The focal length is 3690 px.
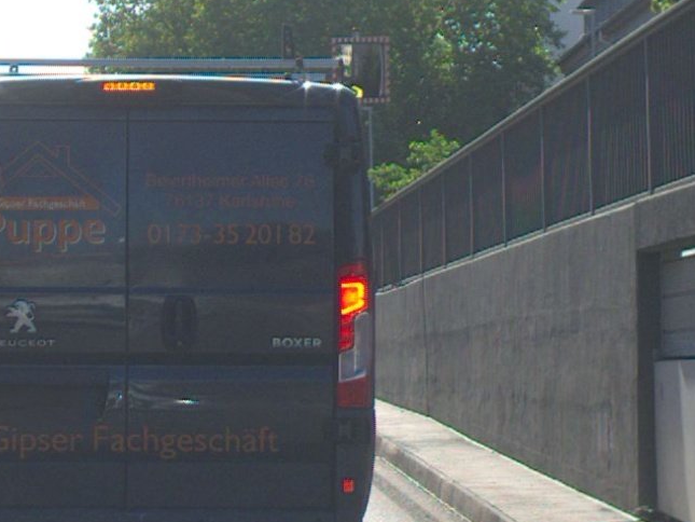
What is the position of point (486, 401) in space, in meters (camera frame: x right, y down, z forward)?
(1.04, 1.04, 27.71)

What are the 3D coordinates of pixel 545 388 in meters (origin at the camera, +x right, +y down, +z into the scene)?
(1.25, 0.80, 23.33)

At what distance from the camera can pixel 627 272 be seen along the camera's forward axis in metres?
19.3

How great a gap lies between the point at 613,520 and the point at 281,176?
4.41 m

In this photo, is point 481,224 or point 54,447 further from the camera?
point 481,224

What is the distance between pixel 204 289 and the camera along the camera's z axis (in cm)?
1448

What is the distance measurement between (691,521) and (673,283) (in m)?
1.13

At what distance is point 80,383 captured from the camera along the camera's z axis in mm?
14454

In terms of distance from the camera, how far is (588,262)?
2110cm

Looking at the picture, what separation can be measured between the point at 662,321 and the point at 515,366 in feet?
23.9

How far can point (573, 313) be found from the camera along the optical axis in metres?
21.8

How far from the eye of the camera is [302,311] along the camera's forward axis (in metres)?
14.6

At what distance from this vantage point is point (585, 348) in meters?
21.2

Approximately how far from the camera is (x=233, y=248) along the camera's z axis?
47.6 feet

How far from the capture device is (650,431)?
18.4 m

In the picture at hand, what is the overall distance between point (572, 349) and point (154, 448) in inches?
306

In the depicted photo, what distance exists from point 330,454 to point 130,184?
51.5 inches

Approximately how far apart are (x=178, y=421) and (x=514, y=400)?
1120 cm

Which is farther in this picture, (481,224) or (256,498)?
(481,224)

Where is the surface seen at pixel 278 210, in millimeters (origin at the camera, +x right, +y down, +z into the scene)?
(-272, -197, 14547)

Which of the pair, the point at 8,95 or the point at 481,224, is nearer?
the point at 8,95
